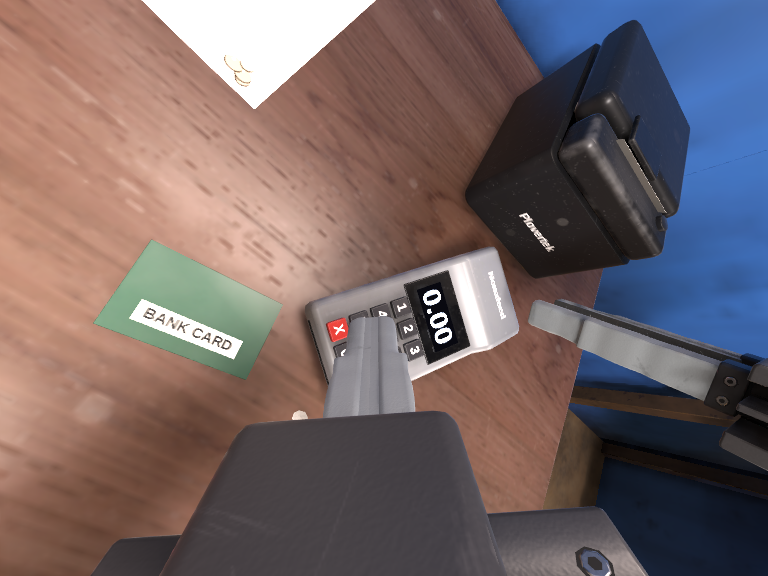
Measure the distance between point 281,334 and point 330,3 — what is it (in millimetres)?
282

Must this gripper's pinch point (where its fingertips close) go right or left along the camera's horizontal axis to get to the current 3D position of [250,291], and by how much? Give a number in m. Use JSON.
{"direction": "left", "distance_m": 0.083}

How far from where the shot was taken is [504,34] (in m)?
0.432

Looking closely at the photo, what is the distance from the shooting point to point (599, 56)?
31.0cm

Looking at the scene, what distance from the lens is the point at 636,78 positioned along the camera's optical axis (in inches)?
11.30

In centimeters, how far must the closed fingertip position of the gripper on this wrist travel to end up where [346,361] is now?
4.4

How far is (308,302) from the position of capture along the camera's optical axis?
24.6 centimetres

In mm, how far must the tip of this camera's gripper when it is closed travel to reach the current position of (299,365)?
94

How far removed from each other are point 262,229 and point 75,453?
0.156m

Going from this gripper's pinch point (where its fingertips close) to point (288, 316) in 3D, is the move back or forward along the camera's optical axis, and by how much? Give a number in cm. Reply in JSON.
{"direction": "forward", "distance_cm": 7.0}

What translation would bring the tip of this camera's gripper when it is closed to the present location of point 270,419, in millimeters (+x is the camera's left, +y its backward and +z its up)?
(69, -55, -64)

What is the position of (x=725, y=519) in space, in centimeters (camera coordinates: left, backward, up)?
(-106.9, -106.4, -72.5)

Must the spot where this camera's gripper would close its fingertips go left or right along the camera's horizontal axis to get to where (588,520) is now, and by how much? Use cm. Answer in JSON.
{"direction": "right", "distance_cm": 3.8}

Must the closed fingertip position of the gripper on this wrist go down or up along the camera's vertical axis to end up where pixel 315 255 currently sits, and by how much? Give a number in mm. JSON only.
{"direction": "up", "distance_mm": 46}

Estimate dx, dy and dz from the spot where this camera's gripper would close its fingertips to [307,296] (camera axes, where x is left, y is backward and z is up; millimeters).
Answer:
(50, -79, 16)

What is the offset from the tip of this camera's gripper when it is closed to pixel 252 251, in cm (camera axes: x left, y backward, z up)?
(8.3, -6.2, 4.7)

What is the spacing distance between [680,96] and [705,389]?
0.458m

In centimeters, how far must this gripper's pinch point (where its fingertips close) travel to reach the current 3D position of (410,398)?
6.7

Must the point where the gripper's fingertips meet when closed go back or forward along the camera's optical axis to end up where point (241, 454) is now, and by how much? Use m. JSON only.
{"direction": "back", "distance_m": 0.125}

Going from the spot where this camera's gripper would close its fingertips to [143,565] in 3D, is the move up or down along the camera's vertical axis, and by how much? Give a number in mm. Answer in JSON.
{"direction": "down", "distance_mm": 20}
